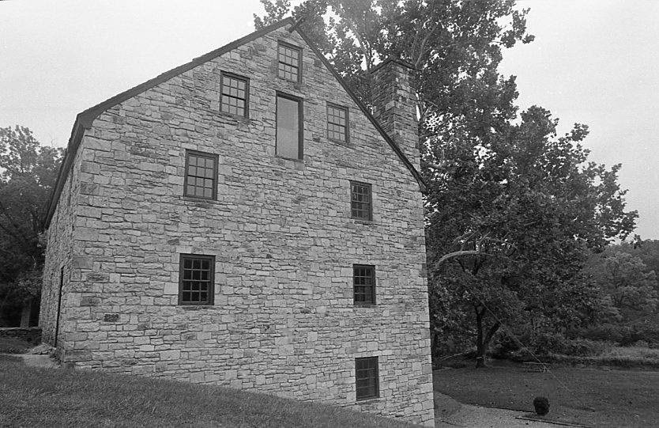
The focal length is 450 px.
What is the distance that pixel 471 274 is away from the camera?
90.6 ft

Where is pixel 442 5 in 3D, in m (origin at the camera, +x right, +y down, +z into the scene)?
(6.21, -11.42, 24.61)

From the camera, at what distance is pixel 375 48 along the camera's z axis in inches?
1104

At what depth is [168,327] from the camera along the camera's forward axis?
10844 mm

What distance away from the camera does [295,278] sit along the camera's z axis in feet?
42.7

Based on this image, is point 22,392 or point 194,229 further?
point 194,229

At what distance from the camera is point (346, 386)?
13461 millimetres

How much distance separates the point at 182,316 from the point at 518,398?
67.0 feet

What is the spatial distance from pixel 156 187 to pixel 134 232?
1.22m

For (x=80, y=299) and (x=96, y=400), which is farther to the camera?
(x=80, y=299)

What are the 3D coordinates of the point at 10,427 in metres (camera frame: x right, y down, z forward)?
(-4.43, 2.97, 6.25)

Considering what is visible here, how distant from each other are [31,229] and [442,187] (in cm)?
3414

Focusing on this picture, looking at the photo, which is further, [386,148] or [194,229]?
[386,148]

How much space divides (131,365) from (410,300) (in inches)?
354

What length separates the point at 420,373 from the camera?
15.3 metres

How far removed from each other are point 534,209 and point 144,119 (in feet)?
51.2

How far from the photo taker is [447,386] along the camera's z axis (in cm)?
2875

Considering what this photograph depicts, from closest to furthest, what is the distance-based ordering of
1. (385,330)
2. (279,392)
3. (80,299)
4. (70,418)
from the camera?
(70,418) → (80,299) → (279,392) → (385,330)

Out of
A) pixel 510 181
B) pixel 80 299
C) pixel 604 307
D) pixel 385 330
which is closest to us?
pixel 80 299

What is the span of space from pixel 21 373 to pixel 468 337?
26.2 metres

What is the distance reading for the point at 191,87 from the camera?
1220 centimetres

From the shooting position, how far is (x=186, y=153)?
11.9 metres

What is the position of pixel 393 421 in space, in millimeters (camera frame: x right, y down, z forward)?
(1723, 5540, 12031)
